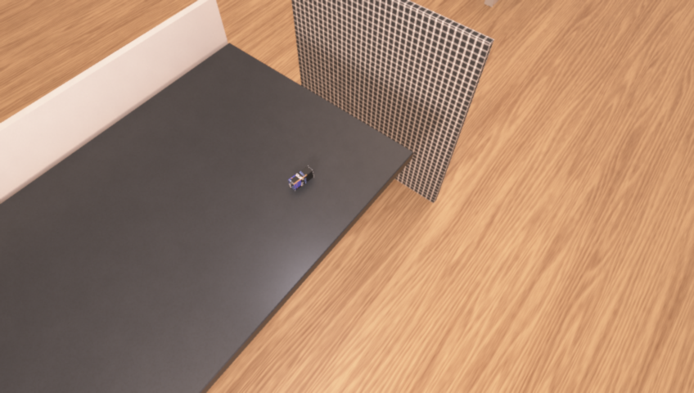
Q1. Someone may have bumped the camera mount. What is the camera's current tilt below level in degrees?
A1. 58 degrees

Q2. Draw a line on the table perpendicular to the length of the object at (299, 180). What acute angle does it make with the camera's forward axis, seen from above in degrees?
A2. 43 degrees

